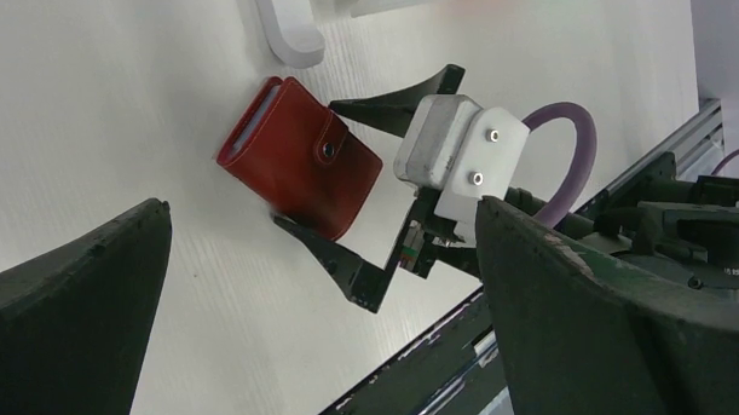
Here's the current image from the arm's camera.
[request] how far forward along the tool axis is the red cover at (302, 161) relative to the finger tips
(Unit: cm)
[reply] 12.8 cm
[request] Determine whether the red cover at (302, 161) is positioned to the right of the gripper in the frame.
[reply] no
